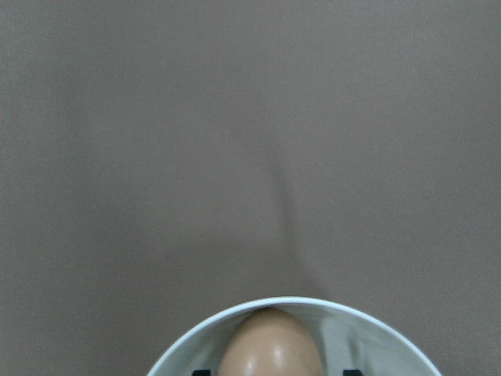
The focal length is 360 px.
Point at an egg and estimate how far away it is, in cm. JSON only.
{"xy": [270, 345], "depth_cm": 14.4}
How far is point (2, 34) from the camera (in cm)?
19.1
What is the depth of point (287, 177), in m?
0.18
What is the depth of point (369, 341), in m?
0.15
